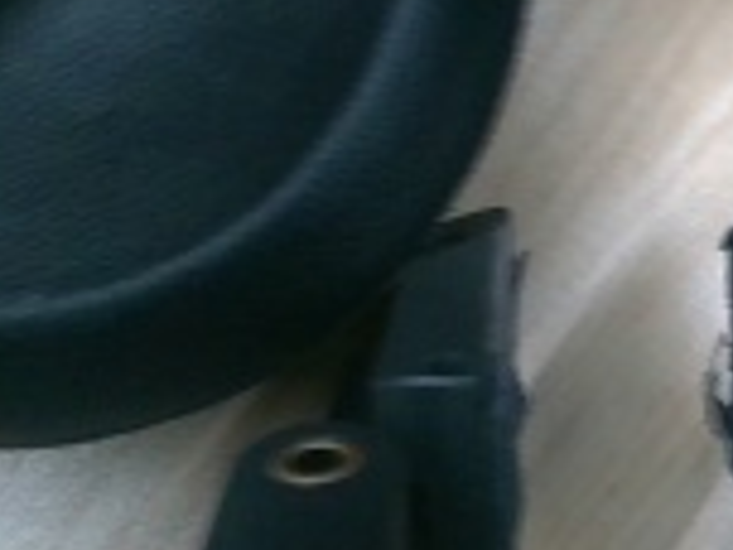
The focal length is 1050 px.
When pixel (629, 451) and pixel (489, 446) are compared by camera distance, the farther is pixel (629, 451).
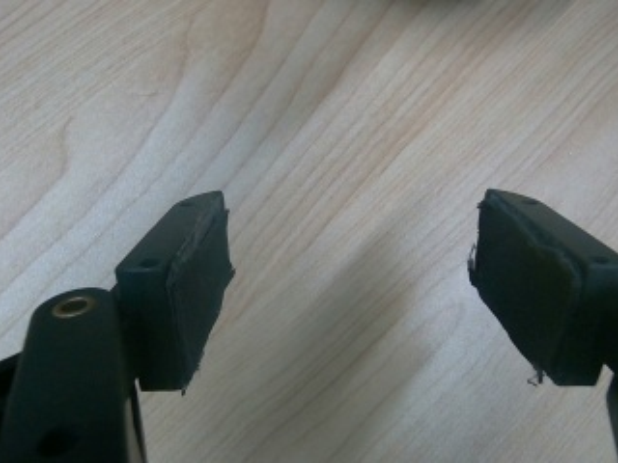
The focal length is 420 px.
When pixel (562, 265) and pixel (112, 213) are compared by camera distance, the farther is pixel (112, 213).
